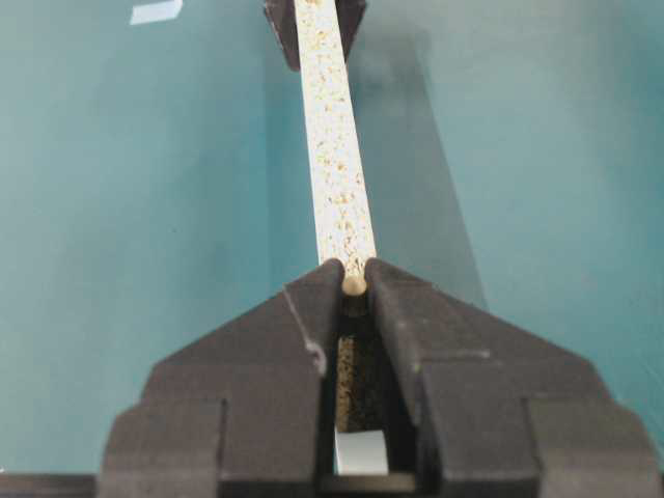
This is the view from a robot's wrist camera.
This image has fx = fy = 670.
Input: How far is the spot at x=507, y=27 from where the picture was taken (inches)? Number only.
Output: 10.2
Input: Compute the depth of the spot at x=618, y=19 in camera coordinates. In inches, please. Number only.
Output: 10.0
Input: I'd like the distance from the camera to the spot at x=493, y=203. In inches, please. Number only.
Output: 8.4
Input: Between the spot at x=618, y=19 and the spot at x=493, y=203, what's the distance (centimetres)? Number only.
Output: 10.0
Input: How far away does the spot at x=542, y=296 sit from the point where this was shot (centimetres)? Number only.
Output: 19.3
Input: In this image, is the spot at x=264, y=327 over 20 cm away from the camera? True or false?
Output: False
